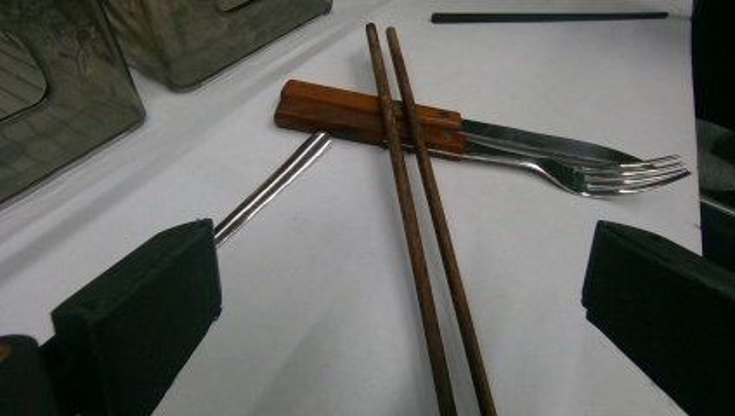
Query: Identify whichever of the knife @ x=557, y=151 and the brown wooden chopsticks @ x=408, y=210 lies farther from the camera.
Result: The knife.
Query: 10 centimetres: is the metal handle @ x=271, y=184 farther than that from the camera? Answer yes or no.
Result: yes
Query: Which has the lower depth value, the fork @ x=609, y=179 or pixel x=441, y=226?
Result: Pixel x=441, y=226 is closest.
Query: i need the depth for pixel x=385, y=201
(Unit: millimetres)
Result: The camera is 169 millimetres from pixel x=385, y=201.
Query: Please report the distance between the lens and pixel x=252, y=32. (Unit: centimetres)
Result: Its depth is about 22.4 centimetres.
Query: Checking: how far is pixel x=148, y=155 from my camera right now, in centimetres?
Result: It's roughly 17.2 centimetres from the lens.
